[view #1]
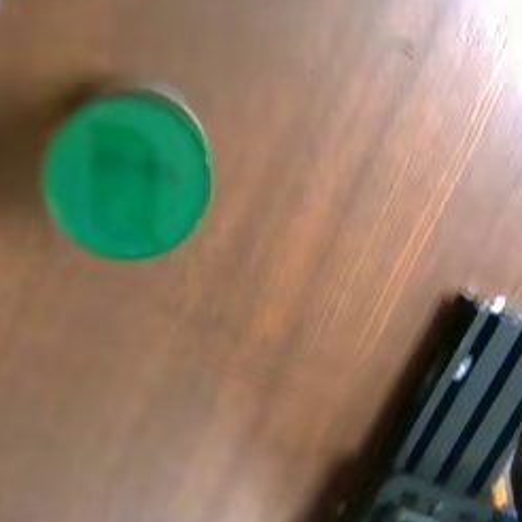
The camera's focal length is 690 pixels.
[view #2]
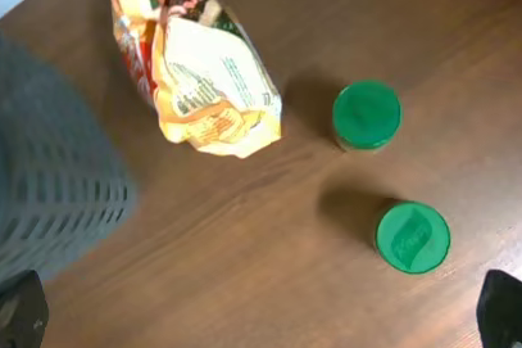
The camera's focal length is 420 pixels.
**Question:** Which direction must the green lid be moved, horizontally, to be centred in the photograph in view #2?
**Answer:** left

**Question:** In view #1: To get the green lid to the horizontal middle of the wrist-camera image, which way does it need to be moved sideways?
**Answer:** right

